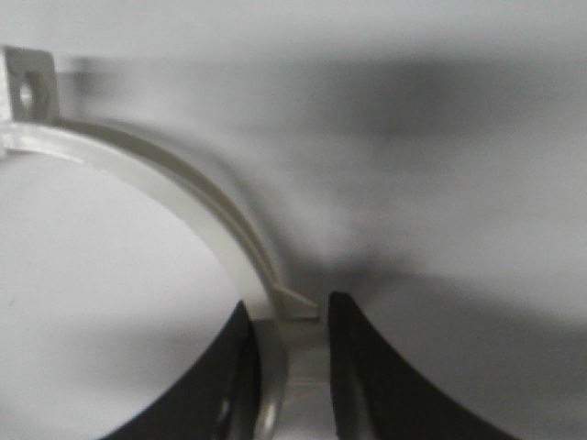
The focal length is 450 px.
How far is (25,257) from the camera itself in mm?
133

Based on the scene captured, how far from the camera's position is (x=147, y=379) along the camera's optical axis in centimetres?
13.8

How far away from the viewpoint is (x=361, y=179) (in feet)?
0.406

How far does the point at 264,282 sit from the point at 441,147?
0.060 metres

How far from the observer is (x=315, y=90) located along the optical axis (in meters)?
0.120

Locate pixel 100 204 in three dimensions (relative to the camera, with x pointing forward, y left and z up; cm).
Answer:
(12.8, 5.4, 0.1)

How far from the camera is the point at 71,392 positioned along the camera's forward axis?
14.0 cm

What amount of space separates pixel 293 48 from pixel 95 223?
0.074 meters

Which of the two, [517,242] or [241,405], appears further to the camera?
[517,242]

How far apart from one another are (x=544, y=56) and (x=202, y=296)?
113mm

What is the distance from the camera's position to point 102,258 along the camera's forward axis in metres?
0.132

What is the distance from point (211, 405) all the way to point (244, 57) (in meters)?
0.086

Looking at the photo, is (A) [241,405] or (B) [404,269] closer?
(A) [241,405]

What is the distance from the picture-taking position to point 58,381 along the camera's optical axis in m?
0.139

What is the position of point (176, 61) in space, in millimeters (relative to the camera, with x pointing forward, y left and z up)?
(120, 30, 39)

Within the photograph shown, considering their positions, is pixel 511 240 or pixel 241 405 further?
pixel 511 240

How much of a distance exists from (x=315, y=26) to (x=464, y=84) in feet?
0.137

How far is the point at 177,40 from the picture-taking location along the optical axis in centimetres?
11.9

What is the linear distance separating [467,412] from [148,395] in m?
0.104

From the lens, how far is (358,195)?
0.408 ft

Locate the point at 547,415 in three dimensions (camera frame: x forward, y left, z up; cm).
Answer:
(13.4, -7.5, -6.1)
